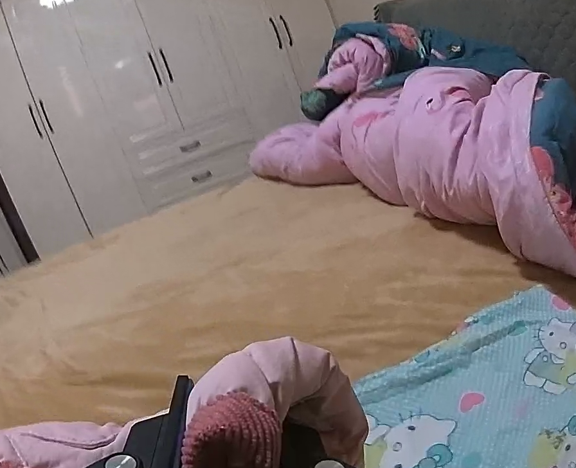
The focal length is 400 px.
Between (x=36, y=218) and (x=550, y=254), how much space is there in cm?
257.5

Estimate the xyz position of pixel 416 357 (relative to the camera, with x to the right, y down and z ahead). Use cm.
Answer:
(15.1, 13.4, 41.7)

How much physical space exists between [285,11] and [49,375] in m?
2.48

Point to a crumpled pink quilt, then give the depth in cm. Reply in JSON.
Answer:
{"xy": [434, 154], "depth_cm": 63.7}

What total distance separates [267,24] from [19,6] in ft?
5.19

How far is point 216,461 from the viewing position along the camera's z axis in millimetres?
73

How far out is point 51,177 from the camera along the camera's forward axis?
2.11 meters

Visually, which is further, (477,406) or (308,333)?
(308,333)

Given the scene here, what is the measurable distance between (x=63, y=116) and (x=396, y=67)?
1.93m

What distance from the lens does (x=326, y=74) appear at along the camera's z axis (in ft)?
4.29

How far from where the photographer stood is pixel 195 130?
7.687 ft

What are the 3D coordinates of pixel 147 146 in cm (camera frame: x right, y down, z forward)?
(-83.7, -55.8, 227.2)

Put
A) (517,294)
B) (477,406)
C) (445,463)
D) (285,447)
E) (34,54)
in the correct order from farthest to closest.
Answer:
(34,54)
(517,294)
(477,406)
(445,463)
(285,447)

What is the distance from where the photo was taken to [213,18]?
2.18 m

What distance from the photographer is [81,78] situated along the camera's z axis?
79.56 inches

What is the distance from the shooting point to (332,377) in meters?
0.11

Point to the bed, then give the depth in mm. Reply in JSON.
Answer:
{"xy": [197, 283], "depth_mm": 781}

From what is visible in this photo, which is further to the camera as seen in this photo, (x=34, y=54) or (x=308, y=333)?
(x=34, y=54)

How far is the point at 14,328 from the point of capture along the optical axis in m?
0.82
